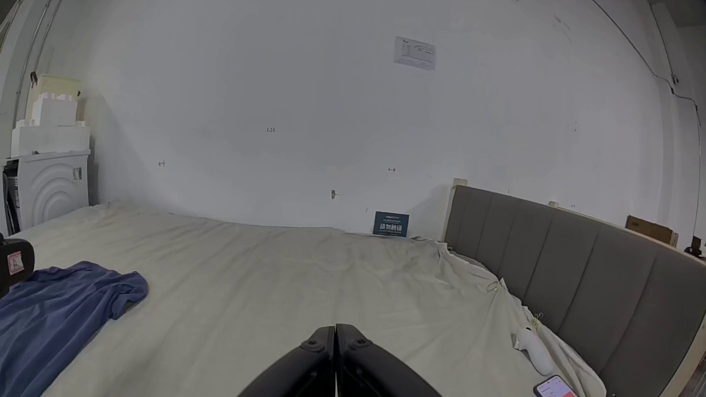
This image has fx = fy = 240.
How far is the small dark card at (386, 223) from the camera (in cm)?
126.5
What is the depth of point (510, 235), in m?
0.646
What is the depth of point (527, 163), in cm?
115.8
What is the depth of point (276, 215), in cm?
119.4
